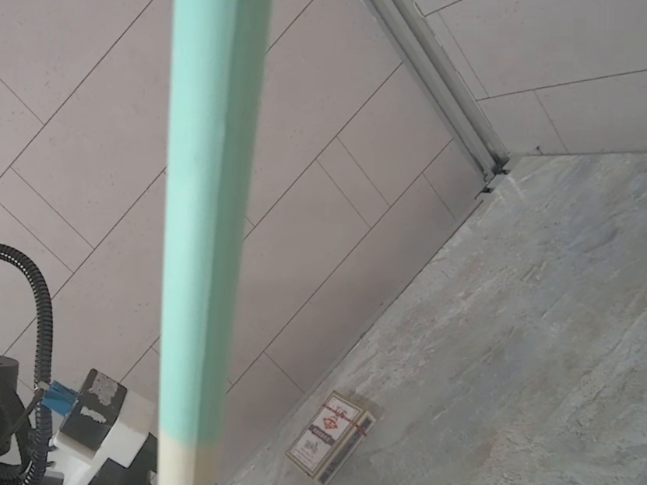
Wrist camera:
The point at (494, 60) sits 69 cm from the camera.
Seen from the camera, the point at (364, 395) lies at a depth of 62 cm.
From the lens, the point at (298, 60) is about 69 cm away.
